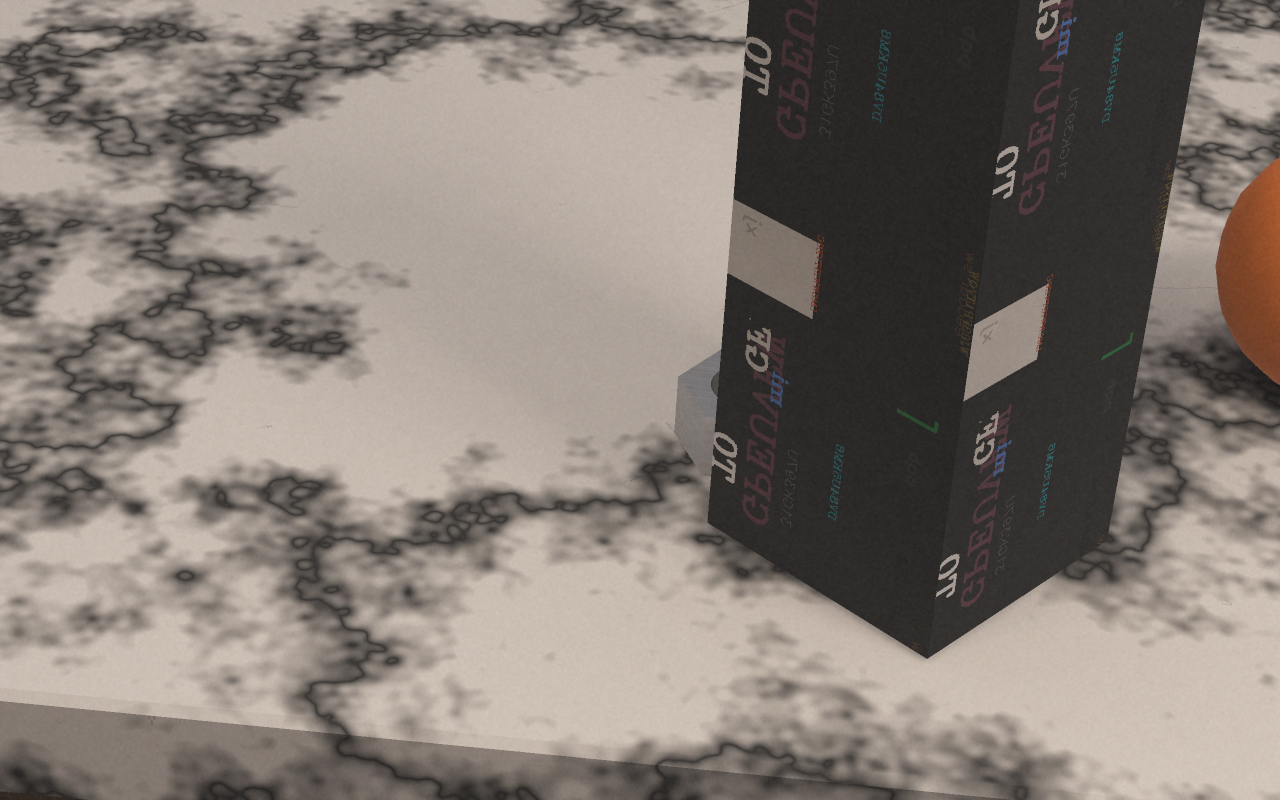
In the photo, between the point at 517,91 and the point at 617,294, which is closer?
the point at 617,294

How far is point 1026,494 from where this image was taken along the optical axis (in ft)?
1.988

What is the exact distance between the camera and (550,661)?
600 millimetres

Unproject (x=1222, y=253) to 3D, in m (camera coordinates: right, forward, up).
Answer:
(0.149, 0.693, 0.037)

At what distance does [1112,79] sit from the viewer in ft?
1.819

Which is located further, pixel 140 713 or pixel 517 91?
pixel 517 91

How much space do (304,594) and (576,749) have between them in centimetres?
7.9

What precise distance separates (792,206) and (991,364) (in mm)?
55

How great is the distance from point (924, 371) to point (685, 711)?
90 millimetres

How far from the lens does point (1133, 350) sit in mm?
614

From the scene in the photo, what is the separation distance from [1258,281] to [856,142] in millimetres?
159

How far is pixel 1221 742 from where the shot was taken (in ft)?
1.930

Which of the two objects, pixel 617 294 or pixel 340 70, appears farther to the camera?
pixel 340 70

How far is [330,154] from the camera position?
786mm

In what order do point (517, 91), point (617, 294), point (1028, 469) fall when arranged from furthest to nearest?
point (517, 91)
point (617, 294)
point (1028, 469)

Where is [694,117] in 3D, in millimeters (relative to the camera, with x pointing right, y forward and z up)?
(16, 816, 85)

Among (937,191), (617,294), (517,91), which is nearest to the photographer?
(937,191)

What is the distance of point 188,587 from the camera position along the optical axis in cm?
61.5

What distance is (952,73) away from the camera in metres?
0.535

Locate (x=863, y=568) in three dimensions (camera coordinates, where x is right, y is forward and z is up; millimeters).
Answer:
(50, 610, -38)

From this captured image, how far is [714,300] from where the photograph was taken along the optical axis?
729mm

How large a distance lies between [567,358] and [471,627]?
0.114m

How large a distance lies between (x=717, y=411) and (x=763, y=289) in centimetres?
3.9
